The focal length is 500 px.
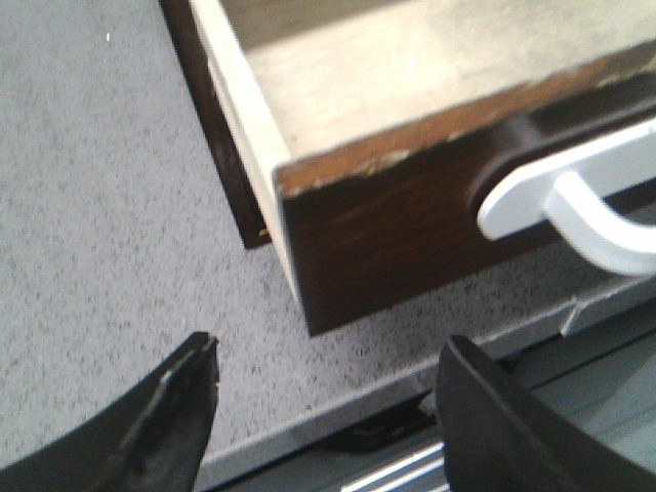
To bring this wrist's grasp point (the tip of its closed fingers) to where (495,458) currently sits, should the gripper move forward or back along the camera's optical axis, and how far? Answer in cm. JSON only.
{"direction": "back", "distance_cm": 3.4}

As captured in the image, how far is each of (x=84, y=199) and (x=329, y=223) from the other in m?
0.310

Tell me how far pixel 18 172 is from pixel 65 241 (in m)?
0.091

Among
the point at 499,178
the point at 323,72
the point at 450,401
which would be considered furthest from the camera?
the point at 323,72

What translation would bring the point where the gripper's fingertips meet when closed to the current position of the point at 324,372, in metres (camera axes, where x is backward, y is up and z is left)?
(-0.165, -0.049, 0.002)

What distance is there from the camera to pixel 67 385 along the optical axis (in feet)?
0.943

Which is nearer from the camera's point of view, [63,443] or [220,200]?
[63,443]

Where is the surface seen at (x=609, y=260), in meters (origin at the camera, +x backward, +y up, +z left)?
(-0.136, -0.009, -0.075)

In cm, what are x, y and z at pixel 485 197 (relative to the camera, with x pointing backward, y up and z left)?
(-14.1, 0.8, -4.3)

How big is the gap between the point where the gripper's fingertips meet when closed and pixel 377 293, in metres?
0.049

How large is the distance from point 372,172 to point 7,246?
333 mm

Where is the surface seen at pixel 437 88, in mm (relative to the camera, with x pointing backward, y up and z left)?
(-231, 62, -49)

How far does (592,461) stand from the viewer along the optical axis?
0.226 ft

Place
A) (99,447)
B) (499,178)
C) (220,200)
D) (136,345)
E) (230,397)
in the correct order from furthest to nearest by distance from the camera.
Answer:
(220,200), (136,345), (230,397), (499,178), (99,447)

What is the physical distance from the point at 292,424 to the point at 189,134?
24.8cm

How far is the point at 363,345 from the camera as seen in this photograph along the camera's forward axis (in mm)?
289

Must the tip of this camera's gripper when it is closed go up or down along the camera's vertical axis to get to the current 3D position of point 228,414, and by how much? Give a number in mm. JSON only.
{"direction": "down", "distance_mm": 68}

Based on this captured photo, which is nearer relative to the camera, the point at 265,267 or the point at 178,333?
the point at 178,333

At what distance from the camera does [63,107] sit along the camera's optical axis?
0.446m

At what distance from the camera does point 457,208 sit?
0.140 metres

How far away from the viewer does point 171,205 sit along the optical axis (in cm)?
36.5

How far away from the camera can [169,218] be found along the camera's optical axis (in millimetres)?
357

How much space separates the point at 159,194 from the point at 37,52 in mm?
254

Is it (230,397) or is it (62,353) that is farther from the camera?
(62,353)

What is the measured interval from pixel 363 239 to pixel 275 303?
0.609ft

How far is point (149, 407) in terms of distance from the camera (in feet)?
0.263

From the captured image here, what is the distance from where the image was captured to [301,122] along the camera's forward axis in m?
0.223
